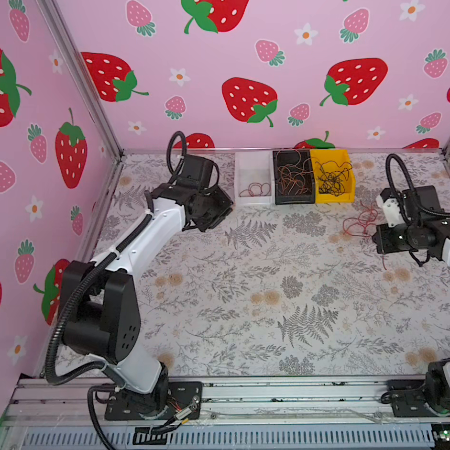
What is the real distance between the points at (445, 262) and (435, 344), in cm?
34.5
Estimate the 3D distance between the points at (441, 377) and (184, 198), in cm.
59.1
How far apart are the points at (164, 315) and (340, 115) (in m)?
0.81
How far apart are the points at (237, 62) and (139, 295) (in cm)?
69.9
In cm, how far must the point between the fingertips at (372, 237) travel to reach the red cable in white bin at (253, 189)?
40.1
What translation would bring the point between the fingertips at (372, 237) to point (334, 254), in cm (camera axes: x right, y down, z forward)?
-7.5, 6.3, 9.7
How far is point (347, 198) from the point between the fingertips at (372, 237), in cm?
20.2
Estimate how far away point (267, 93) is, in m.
1.10
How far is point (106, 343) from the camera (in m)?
0.46
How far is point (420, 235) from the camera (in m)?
0.65
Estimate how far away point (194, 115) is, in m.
1.16
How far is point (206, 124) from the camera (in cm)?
119.1
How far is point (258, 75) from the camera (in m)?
1.04
